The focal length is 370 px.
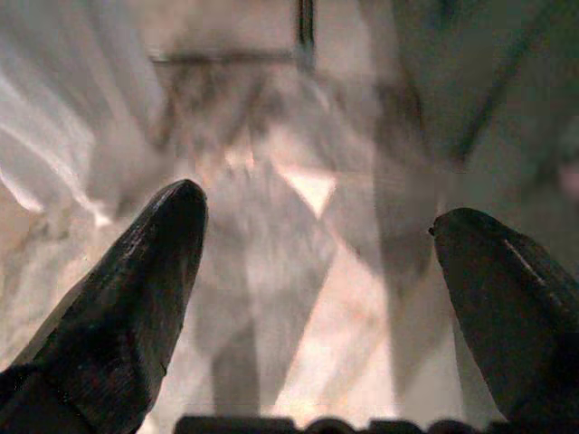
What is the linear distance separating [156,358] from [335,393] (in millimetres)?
602

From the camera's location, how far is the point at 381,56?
91.1cm

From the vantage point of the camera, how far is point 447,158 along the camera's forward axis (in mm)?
717

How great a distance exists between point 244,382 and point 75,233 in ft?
1.48

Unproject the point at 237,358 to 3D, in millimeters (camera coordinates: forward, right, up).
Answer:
(630, -89, -250)

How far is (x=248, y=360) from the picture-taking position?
2.059 feet

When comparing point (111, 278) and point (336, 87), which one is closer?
point (111, 278)

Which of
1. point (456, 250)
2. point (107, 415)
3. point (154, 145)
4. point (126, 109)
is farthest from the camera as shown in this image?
point (154, 145)

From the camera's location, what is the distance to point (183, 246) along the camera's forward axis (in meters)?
0.08

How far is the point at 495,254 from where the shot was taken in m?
0.07

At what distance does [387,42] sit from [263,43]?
0.32 metres

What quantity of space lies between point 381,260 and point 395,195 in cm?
14.9

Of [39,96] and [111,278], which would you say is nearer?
[111,278]

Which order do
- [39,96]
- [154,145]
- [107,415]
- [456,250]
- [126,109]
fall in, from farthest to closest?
1. [154,145]
2. [126,109]
3. [39,96]
4. [456,250]
5. [107,415]

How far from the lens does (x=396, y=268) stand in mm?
686

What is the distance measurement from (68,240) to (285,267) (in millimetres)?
442

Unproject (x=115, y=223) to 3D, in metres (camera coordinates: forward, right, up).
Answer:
(0.746, -0.353, -0.023)

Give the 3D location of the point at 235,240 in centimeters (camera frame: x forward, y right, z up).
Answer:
(71.8, -10.4, -5.5)

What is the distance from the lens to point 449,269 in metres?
0.10

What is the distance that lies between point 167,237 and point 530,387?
7.5cm

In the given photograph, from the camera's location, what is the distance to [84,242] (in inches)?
28.81

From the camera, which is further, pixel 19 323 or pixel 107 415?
pixel 19 323

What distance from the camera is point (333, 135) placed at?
82.2 cm
